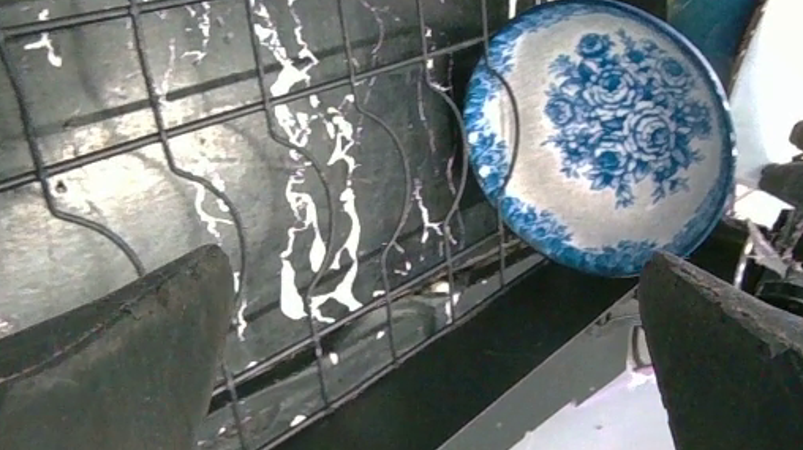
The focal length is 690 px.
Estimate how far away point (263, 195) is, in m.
0.26
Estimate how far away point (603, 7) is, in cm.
27.5
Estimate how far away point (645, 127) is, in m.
0.29
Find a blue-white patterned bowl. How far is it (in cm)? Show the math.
Pixel: (603, 158)
Endpoints: (481, 184), (720, 85)
Size in pixels = √((720 − 481)² + (184 − 85)²) = 259 px
True size ≈ 11.5 cm
Distance from the camera = focal length × true size / size in pixels = 690 × 11.5 / 259 = 30.6 cm
